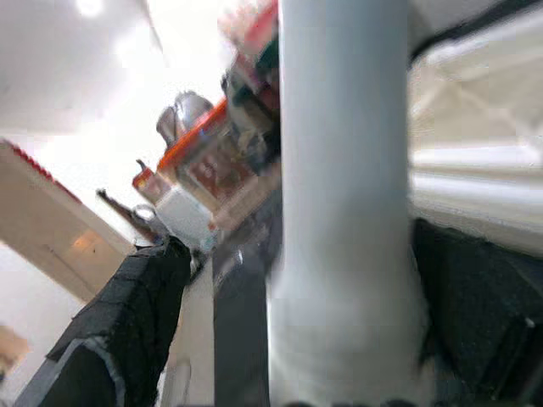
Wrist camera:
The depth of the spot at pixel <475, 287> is 70 mm.
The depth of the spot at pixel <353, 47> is 69 mm.
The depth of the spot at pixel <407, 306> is 80 mm.
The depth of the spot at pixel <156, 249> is 87 mm.
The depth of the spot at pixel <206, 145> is 1228 mm.
